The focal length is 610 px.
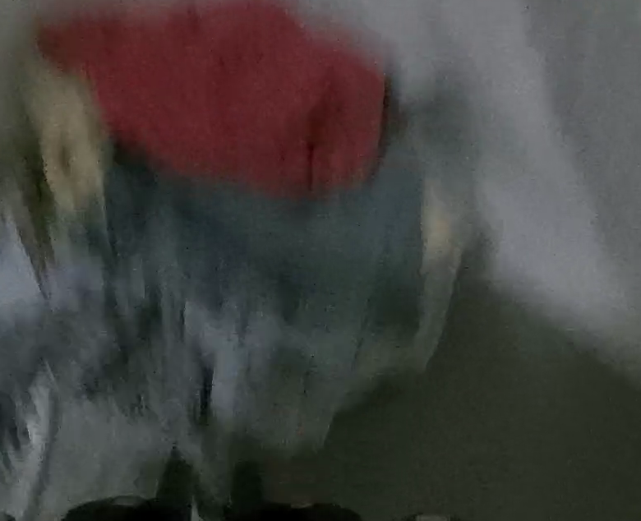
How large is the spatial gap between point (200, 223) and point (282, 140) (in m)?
0.072

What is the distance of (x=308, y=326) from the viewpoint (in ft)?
1.296

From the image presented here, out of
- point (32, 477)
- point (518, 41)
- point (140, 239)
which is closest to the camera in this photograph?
point (32, 477)

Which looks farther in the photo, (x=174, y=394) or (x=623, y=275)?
(x=623, y=275)

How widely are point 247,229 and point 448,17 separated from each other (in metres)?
0.332

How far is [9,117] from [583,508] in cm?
50.0

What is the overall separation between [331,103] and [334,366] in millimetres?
173

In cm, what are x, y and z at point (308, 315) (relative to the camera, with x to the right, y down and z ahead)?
(-0.8, 3.6, 39.4)

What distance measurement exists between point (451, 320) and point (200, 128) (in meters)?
0.276

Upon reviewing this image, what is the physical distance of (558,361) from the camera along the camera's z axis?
1.661ft

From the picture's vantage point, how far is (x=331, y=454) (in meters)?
0.382

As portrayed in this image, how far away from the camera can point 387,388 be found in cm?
43.9

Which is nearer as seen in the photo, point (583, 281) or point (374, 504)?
point (374, 504)

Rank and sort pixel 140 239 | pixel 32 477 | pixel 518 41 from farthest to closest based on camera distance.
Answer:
pixel 518 41, pixel 140 239, pixel 32 477

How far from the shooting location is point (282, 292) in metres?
0.385

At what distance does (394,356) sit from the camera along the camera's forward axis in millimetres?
420

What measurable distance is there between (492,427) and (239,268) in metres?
0.221

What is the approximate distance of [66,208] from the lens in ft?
1.230

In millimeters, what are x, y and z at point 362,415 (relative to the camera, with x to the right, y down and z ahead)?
(31, 106, 414)

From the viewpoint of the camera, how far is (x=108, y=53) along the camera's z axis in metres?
0.372

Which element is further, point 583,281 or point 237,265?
point 583,281

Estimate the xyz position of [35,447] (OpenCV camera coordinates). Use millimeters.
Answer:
(-158, 104, 305)

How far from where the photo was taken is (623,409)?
1.558ft
